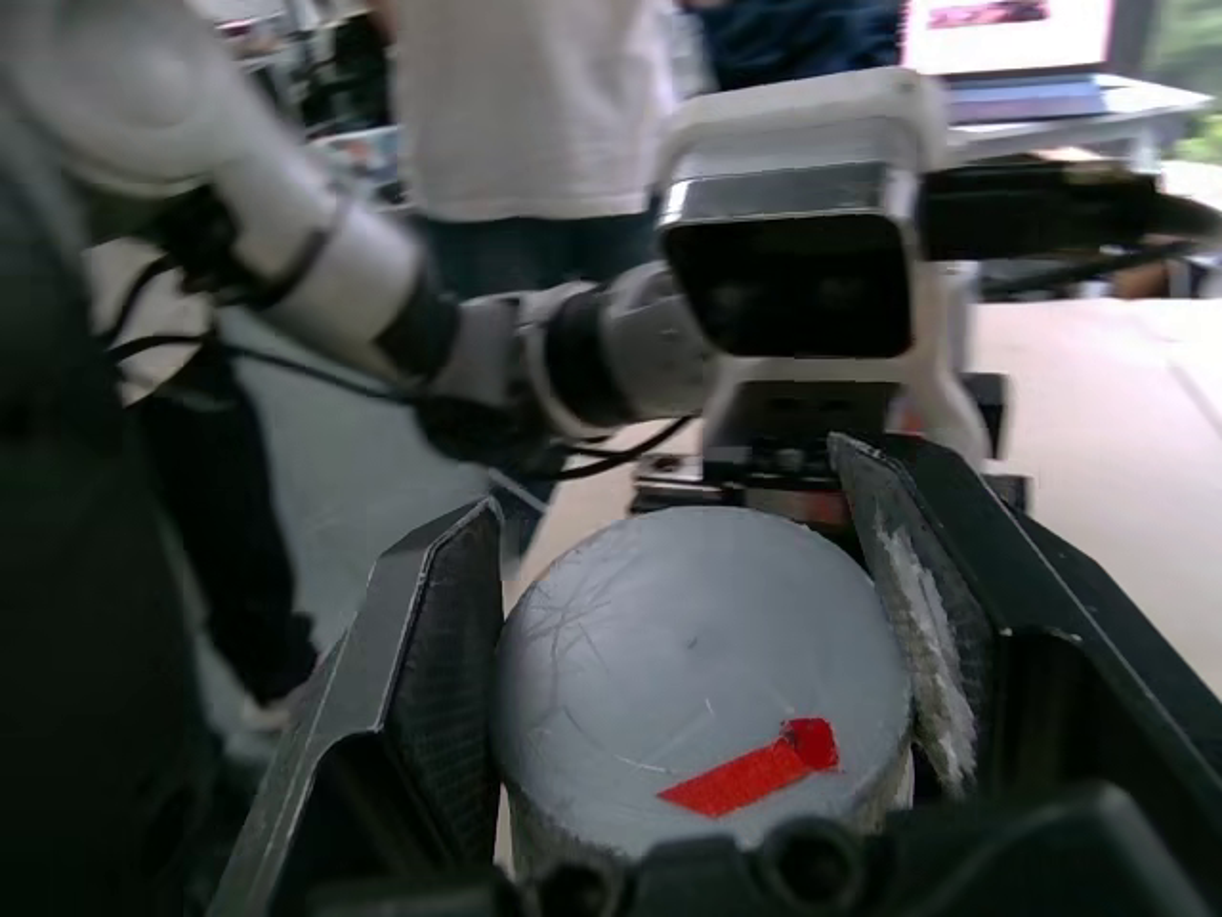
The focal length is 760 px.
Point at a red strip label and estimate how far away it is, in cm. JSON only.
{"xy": [804, 753], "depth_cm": 7.2}
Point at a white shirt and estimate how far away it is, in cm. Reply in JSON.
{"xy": [537, 104], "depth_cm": 96.4}
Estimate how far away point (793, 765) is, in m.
0.07
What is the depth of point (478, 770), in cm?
7.8
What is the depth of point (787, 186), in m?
0.12
